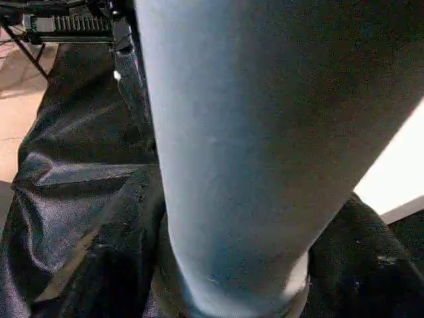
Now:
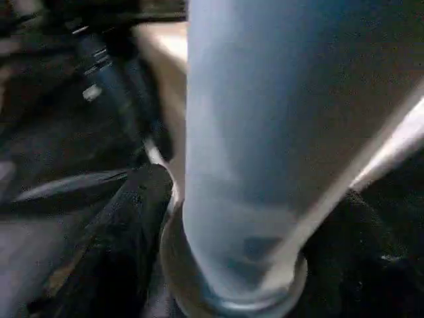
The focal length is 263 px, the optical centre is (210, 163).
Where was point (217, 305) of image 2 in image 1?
out of view
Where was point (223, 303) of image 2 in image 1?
out of view
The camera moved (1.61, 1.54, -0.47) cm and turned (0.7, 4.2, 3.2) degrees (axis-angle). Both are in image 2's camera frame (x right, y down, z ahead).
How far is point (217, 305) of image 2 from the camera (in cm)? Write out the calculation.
Match in image 1: out of view, so can't triangulate
Depth by eye ≈ 7.9 cm
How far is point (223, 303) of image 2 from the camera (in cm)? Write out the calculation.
Match in image 1: out of view, so can't triangulate
Depth by eye ≈ 7.9 cm
